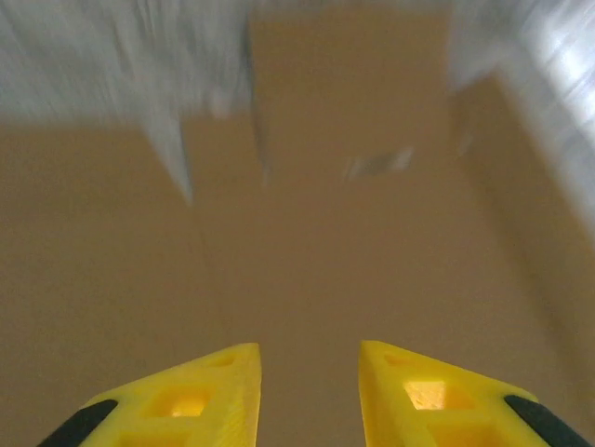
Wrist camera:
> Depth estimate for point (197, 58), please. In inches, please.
The depth is 8.6 in.
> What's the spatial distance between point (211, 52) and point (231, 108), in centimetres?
Straight line: 3.5 cm.
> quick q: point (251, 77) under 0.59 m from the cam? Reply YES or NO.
YES
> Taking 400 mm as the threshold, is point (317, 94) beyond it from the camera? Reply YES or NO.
NO
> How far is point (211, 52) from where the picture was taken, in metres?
I'd estimate 0.222 m.
